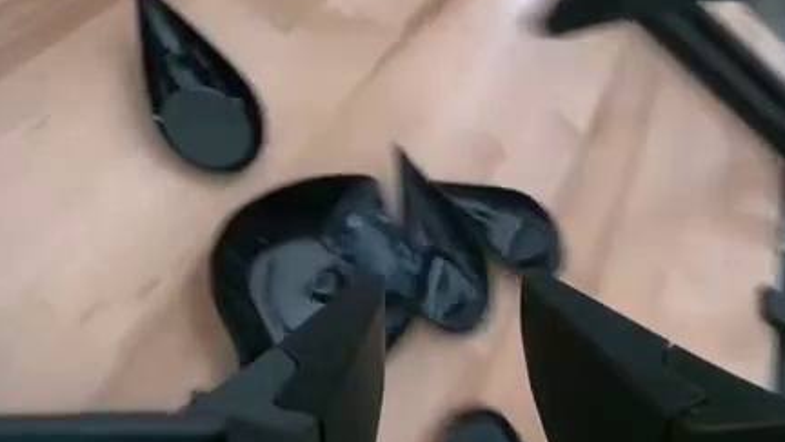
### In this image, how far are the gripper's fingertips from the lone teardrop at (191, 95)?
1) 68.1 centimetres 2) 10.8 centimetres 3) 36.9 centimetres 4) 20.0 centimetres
4)

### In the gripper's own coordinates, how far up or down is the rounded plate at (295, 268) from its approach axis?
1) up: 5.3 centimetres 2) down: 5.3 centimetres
2)

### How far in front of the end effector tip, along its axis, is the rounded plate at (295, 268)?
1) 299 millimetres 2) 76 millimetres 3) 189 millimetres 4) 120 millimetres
4)

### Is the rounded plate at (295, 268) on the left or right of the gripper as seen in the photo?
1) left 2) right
1)

